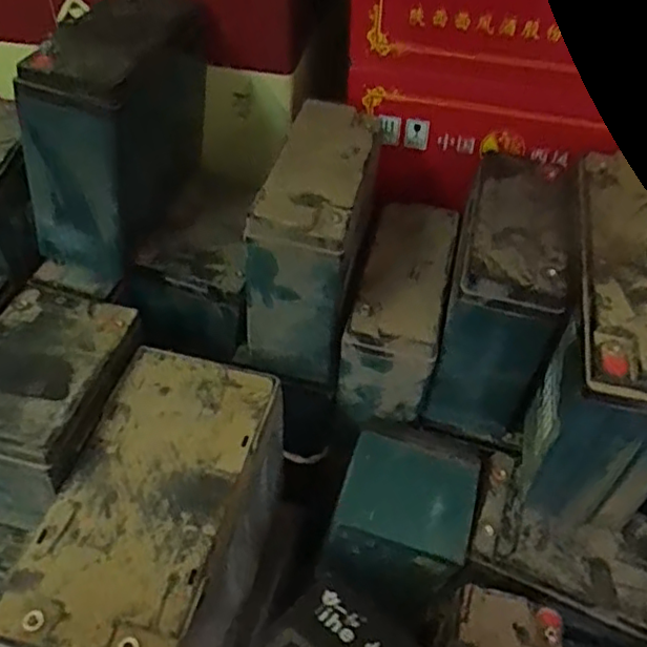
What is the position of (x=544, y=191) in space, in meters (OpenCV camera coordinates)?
(0.179, -0.107, 0.535)

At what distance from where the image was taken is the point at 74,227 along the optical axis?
1.745ft

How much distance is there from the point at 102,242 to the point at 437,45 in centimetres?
32.2

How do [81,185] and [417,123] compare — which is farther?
[417,123]

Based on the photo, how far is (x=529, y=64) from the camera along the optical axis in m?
0.55

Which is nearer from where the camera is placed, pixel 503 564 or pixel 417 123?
pixel 503 564

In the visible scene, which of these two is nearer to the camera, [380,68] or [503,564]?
[503,564]

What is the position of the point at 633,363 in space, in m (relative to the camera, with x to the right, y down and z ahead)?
(0.187, 0.024, 0.400)

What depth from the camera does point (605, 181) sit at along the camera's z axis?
0.53 meters

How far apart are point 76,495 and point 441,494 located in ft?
0.87

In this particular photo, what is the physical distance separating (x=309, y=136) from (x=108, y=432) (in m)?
0.27

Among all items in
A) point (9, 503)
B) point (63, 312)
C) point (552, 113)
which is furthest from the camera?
point (552, 113)

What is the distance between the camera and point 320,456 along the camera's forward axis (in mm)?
638

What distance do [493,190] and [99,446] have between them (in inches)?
14.07

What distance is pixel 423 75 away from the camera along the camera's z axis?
22.76 inches

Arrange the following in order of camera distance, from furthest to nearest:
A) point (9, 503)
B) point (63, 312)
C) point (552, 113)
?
point (552, 113) > point (63, 312) > point (9, 503)

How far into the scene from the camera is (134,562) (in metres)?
0.41

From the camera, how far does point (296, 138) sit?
0.53 m

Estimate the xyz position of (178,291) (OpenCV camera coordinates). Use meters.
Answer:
(-0.124, -0.027, 0.567)

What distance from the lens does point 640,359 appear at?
400 mm

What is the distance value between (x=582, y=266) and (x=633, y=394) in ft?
0.34

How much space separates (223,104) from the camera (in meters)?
0.61

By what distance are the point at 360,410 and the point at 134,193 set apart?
257mm
